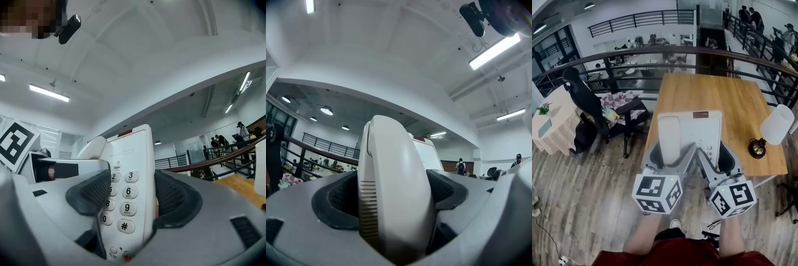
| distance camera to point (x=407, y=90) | 1.72 m |
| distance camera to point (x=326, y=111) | 2.21 m |
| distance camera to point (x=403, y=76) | 1.78 m |
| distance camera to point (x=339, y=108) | 4.38 m |
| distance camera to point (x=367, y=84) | 1.34 m |
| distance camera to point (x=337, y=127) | 5.24 m |
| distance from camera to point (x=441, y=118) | 2.01 m |
